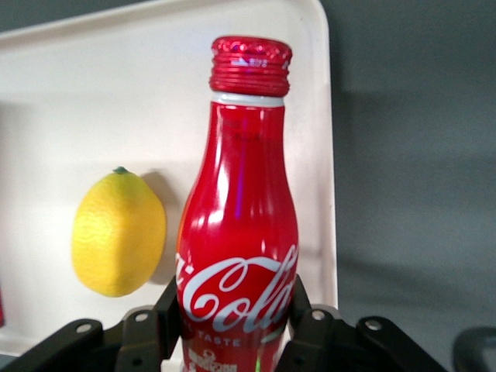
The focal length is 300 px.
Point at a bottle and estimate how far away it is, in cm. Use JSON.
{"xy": [236, 256], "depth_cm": 10.1}
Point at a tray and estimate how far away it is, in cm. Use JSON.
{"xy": [105, 91], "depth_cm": 20.7}
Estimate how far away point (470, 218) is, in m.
0.167
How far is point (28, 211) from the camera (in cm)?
24.0
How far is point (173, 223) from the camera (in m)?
0.209
